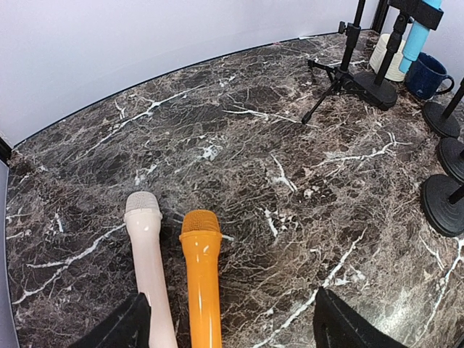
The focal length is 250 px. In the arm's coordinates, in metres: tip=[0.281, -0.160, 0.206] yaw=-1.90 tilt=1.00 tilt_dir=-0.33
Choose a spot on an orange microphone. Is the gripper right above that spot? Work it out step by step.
Orange microphone: at (200, 238)
Spot straight below the gripper: (233, 315)
Gap right in the picture ~ -0.034 m
Gap up in the picture ~ 0.082 m
Picture right, in the arm's axes = (cos(yaw), sin(yaw)) = (cos(-1.90), sin(-1.90)) = (-0.323, -0.946)
Picture up, in the arm's axes = (-sin(yaw), cos(yaw)) = (0.946, -0.323)
Move = gap right * picture right + gap up * picture up = -0.034 * (-0.323, -0.946) + 0.082 * (0.946, -0.323) = (0.089, 0.006) m
Target = tip + move = (0.281, -0.160) + (0.089, 0.006) = (0.370, -0.154) m
Distance to move = sqrt(0.089**2 + 0.006**2) = 0.089 m
Lined up (within 0.02 m)? 0.089 >= 0.02, so no
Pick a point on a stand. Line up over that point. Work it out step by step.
Stand: at (442, 195)
Spot straight below the gripper: (233, 315)
Gap right in the picture ~ 0.348 m
Gap up in the picture ~ 0.128 m
Picture right, in the arm's axes = (cos(yaw), sin(yaw)) = (cos(-1.90), sin(-1.90)) = (-0.323, -0.946)
Picture up, in the arm's axes = (-sin(yaw), cos(yaw)) = (0.946, -0.323)
Move = gap right * picture right + gap up * picture up = 0.348 * (-0.323, -0.946) + 0.128 * (0.946, -0.323) = (0.009, -0.371) m
Target = tip + move = (0.281, -0.160) + (0.009, -0.371) = (0.290, -0.531) m
Distance to move = sqrt(0.009**2 + (-0.371)**2) = 0.371 m
Lined up before the move (within 0.02 m)? 0.371 >= 0.02, so no
